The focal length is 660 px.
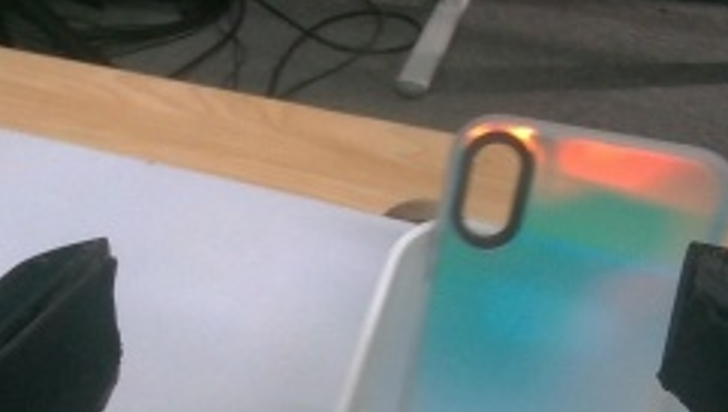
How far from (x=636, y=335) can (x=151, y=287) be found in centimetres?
20.5

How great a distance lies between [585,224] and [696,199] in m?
0.028

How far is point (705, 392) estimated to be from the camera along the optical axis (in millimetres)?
88

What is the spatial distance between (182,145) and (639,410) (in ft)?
0.973

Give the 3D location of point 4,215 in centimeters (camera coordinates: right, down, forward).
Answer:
(-18.4, 0.5, 32.3)

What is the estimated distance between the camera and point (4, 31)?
1429 mm

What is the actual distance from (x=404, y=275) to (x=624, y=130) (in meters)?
1.340

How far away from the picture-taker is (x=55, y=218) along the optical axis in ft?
1.060

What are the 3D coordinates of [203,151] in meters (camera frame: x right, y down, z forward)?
(-0.098, -0.033, 0.392)

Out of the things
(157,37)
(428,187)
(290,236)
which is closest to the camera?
(290,236)

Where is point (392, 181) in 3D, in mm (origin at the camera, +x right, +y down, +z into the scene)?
(16, -13, 377)

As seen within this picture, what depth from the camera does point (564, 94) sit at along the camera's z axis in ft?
4.882

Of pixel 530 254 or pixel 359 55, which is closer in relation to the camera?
pixel 530 254

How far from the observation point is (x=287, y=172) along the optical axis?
0.381m

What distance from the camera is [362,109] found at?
1441 millimetres

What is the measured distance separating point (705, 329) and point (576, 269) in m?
0.096

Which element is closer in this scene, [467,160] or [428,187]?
[467,160]

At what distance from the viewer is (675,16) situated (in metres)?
1.709

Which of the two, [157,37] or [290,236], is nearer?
[290,236]

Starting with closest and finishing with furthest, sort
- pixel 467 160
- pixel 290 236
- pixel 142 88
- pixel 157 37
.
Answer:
1. pixel 467 160
2. pixel 290 236
3. pixel 142 88
4. pixel 157 37

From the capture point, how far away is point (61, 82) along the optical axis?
437 mm

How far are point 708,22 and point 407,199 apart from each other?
162.9cm

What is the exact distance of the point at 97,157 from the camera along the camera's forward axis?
0.355 m
